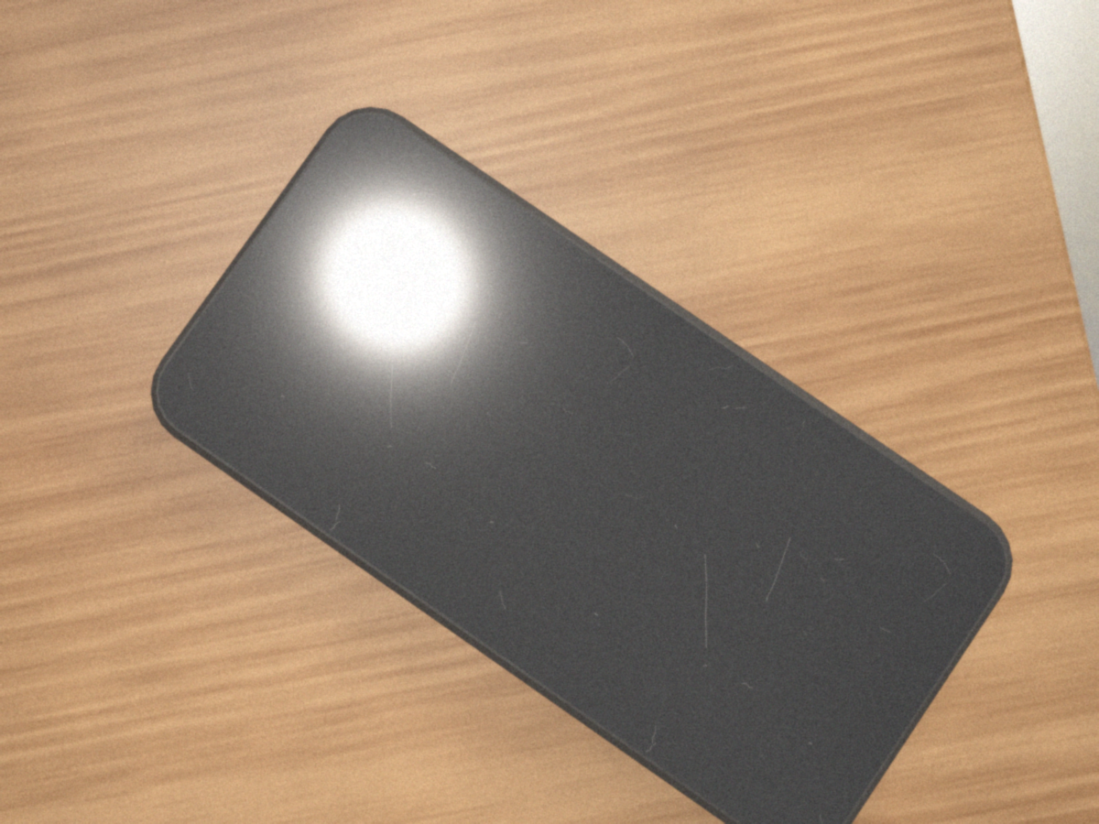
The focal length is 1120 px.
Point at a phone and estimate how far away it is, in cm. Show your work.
Pixel: (582, 478)
Edge pixels: (240, 249), (923, 714)
Size in pixels = √((923 - 240)² + (714 - 249)²) = 826 px
True size ≈ 14.9 cm
Distance = focal length · true size / size in pixels = 1120 · 14.9 / 826 = 20.2 cm
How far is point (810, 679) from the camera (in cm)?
20.0
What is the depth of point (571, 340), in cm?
20.4
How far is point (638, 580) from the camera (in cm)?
20.1
